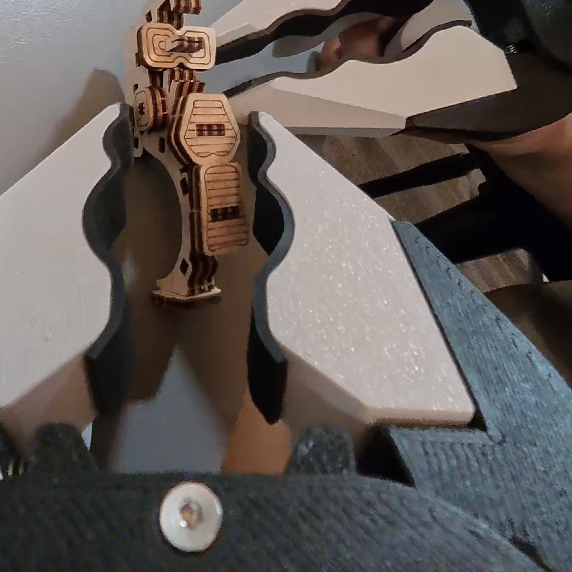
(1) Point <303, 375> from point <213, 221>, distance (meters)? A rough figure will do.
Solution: ~0.07 meters
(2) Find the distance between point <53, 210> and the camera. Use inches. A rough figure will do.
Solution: ~3 inches
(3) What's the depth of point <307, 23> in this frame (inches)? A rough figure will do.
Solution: ~6 inches
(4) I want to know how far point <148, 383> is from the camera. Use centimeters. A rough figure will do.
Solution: ~15 centimeters
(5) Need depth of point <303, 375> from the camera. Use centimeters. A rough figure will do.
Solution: ~7 centimeters
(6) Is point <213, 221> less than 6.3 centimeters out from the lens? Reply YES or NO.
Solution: NO
